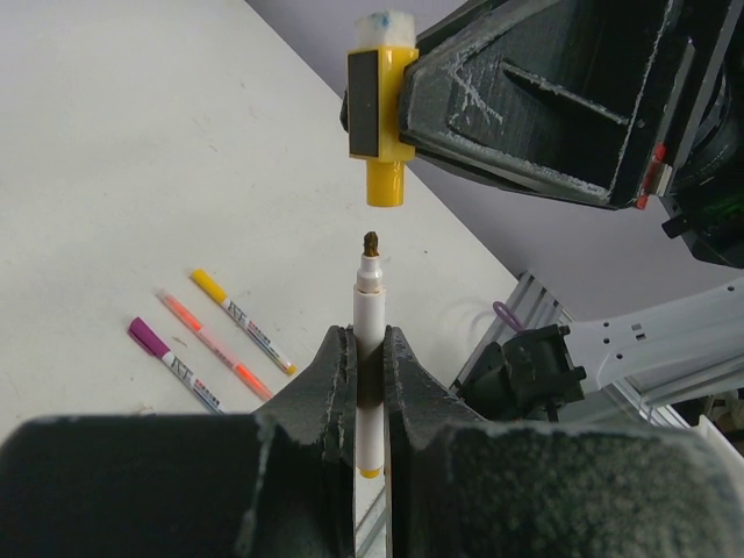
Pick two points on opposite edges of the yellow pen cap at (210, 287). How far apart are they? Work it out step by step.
Real span ≈ 3.9 cm
Edges: (194, 272), (223, 299)
Span in the image = √((223 − 194)² + (299 − 272)²) = 40 px
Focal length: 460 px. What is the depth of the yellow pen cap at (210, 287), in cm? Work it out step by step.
Depth = focal length × real span ÷ span in the image = 460 × 3.9 ÷ 40 = 44.9 cm
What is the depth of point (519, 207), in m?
0.738
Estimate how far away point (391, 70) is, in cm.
9.6
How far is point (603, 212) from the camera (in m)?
0.675
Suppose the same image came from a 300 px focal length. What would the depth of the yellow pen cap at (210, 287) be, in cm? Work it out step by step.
Depth = focal length × real span ÷ span in the image = 300 × 3.9 ÷ 40 = 29.2 cm
